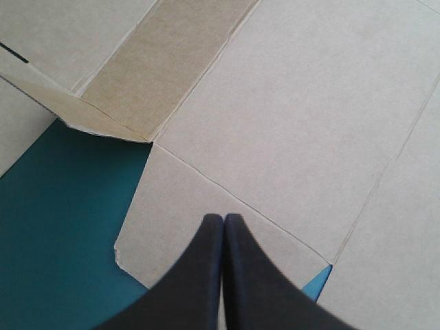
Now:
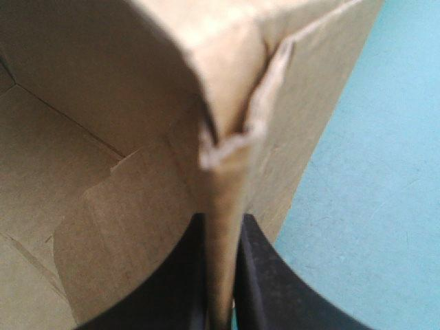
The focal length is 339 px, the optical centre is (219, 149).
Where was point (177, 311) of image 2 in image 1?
on the gripper
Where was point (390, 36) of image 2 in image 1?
out of view
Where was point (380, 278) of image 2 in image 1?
[292, 54]
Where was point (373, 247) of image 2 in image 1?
[286, 38]
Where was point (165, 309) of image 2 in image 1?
on the gripper
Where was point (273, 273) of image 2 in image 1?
on the gripper
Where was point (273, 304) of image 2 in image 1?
on the gripper
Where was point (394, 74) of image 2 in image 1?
out of view
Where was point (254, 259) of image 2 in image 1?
on the gripper
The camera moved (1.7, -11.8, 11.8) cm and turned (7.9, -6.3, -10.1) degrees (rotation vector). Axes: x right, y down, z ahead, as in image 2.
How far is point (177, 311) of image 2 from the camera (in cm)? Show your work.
In image 1: it moves with the camera, so can't triangulate
Depth by eye ≈ 6.5 cm
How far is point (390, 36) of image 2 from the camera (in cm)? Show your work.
In image 1: out of view, so can't triangulate
Depth by eye ≈ 33.5 cm
